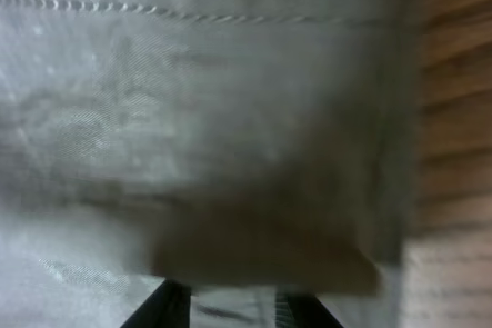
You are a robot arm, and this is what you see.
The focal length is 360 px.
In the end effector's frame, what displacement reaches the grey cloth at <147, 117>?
Left by 0.9 in, up by 1.7 in and forward by 0.7 in.
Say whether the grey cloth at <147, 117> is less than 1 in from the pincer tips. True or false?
False.
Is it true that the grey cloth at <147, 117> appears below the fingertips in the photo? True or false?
False.
